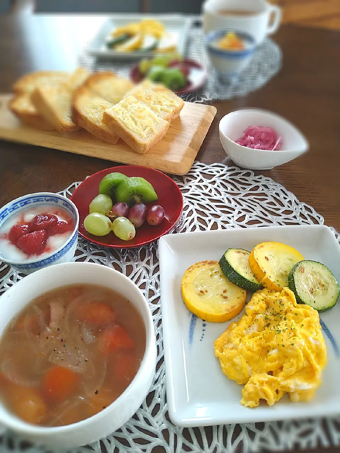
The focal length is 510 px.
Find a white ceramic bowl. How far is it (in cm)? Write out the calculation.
Location: (260, 156)
Edge pixels: (219, 131), (308, 148)
Apparent size = √((308 - 219)² + (148 - 131)²) = 91 px
True size ≈ 11.7 cm
Distance = focal length × true size / apparent size = 510 × 11.7 / 91 = 65.6 cm
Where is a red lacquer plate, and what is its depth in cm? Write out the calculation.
Location: (146, 229)
Edge pixels: (77, 208), (182, 203)
Apparent size = √((182 - 77)² + (208 - 203)²) = 105 px
True size ≈ 12.5 cm
Distance = focal length × true size / apparent size = 510 × 12.5 / 105 = 60.7 cm
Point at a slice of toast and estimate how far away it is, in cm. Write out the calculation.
Location: (135, 124)
Edge pixels: (109, 108), (161, 138)
Apparent size = √((161 - 109)² + (138 - 108)²) = 60 px
True size ≈ 7.9 cm
Distance = focal length × true size / apparent size = 510 × 7.9 / 60 = 67.2 cm
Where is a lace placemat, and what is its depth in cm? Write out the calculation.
Location: (213, 84)
Edge pixels: (79, 63), (278, 70)
Apparent size = √((278 - 79)² + (70 - 63)²) = 199 px
True size ≈ 32.7 cm
Distance = focal length × true size / apparent size = 510 × 32.7 / 199 = 83.8 cm
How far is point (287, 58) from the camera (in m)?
0.838
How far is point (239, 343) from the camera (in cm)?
47.0
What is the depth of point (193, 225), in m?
0.588
